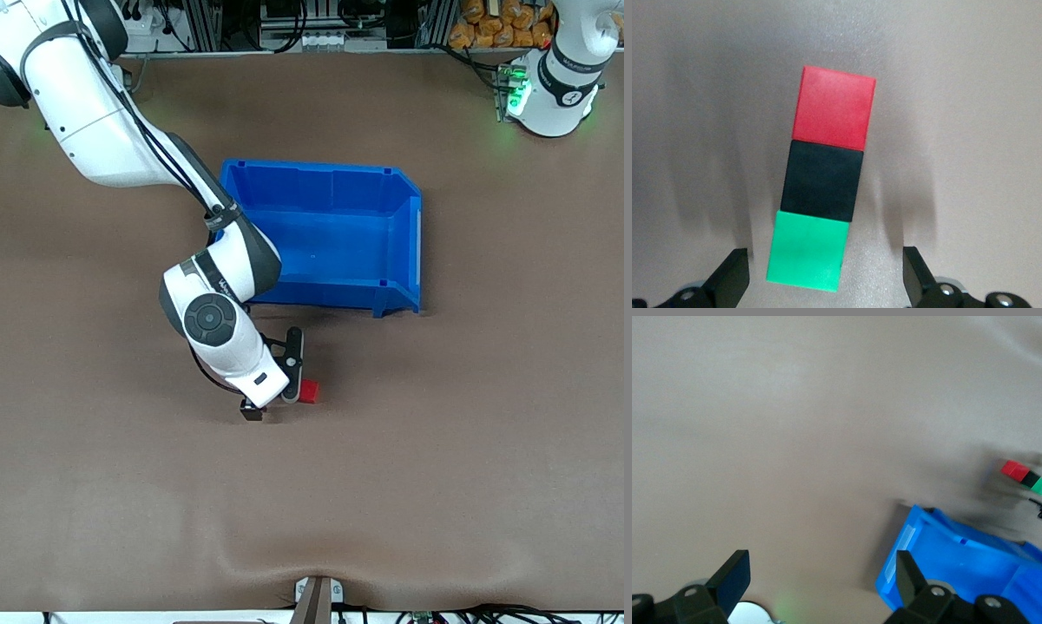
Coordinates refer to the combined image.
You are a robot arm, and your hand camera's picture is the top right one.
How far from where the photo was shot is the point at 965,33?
0.497ft

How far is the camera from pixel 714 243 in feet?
0.509

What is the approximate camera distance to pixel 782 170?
154mm

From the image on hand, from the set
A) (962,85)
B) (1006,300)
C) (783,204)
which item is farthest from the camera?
(962,85)

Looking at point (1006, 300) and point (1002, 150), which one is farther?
point (1002, 150)

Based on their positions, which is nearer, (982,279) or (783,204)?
(783,204)

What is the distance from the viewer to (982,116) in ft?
0.500

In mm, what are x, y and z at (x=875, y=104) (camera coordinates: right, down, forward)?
(22, -29, 152)

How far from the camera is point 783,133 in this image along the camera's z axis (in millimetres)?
153

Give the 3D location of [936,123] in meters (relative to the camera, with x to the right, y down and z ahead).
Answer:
(0.058, -0.018, 0.153)

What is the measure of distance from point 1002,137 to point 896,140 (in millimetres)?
63

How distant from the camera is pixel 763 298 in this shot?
15.6 cm

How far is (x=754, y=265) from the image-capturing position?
0.155 m

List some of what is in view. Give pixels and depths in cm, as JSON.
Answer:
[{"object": "red cube", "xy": [835, 108], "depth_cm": 11.4}]

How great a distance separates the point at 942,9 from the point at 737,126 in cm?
13.8

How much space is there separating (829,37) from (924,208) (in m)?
0.114

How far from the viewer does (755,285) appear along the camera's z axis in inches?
6.12

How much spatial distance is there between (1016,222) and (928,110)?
86mm
